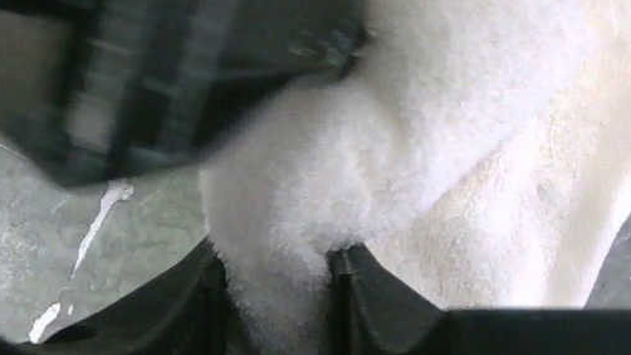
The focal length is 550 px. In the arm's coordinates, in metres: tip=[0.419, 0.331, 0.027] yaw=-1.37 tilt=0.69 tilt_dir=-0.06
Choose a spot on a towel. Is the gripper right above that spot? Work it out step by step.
Towel: pixel (469, 160)
Spot straight below the gripper: (286, 235)
Offset right in the picture ≈ 0.038 m
Offset up in the picture ≈ 0.025 m
Picture right, in the arm's axes = (cos(yaw), sin(yaw)) = (cos(-1.37), sin(-1.37)) = (0.199, -0.980)
Picture up, in the arm's axes = (-sin(yaw), cos(yaw)) = (0.980, 0.199)
Move = offset right × picture right + offset up × picture up = 0.038 × (0.199, -0.980) + 0.025 × (0.980, 0.199) = (0.032, -0.032) m
Goal = tip + move = (0.419, 0.331) + (0.032, -0.032) = (0.451, 0.299) m
Distance to move = √(0.032² + (-0.032)²) = 0.045 m
Lined up (within 0.02 m)? 0.045 ≥ 0.02, so no
